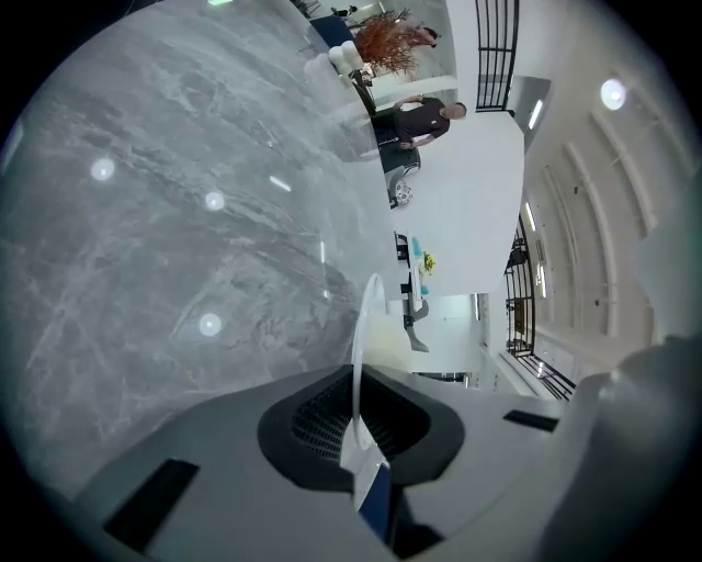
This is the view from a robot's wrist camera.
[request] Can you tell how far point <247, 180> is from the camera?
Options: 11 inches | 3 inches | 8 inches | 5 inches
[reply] 3 inches
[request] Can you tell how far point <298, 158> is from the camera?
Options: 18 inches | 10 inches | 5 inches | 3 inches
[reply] 5 inches
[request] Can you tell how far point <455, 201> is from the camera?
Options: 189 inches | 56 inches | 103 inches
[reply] 103 inches
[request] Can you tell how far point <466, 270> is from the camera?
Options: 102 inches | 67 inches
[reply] 102 inches
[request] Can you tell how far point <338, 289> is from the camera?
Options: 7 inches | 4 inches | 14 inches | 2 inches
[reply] 7 inches
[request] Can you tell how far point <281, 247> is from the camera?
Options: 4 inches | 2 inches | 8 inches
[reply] 4 inches
